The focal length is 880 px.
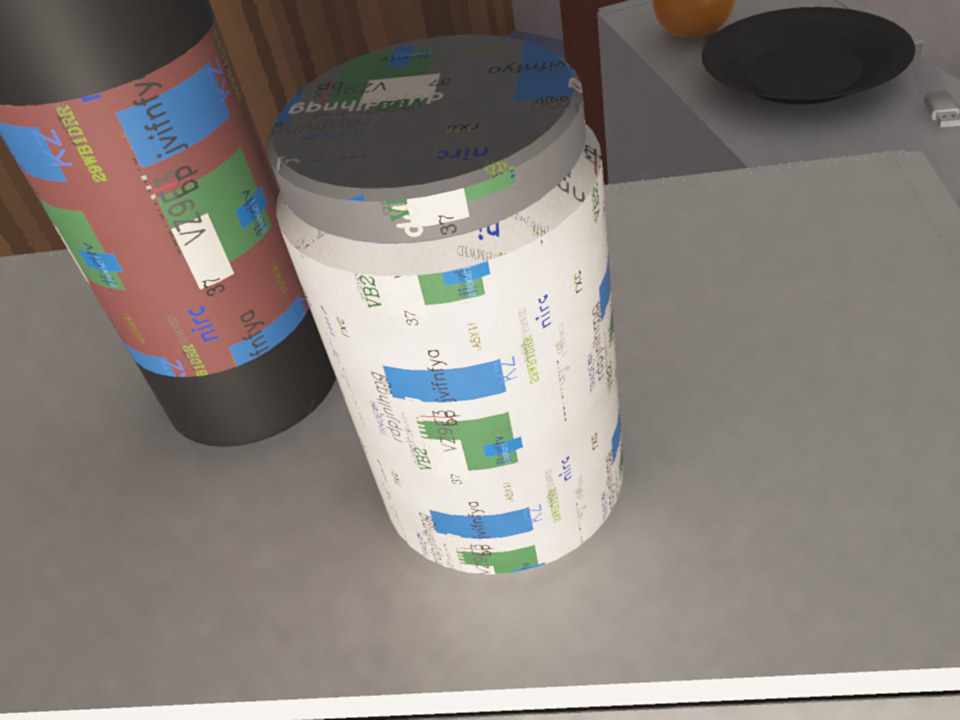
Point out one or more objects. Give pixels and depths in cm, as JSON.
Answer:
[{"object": "jar", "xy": [462, 290], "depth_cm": 20.4}, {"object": "USB stick", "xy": [942, 108], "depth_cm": 57.6}]

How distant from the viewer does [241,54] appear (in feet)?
10.486

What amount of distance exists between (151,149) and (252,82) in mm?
3246

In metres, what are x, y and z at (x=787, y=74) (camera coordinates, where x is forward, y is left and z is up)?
(0.645, -0.225, 0.209)

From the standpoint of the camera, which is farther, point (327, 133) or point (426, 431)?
point (426, 431)

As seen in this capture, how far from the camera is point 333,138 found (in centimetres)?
21.1

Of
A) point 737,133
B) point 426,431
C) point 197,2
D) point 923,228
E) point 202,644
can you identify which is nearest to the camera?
point 426,431

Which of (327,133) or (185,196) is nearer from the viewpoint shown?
(327,133)

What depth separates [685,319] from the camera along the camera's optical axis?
365mm

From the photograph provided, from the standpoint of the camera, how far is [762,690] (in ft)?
0.846

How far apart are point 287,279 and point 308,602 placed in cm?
11.6

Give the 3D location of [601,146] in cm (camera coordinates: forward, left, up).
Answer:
(293.0, -40.4, 71.0)

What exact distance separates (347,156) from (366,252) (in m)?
0.023

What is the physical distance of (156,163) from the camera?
269 mm

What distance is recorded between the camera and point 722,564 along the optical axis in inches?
11.04

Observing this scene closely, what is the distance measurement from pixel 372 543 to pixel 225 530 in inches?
2.26

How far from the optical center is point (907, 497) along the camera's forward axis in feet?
0.943

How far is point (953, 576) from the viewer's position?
0.265m
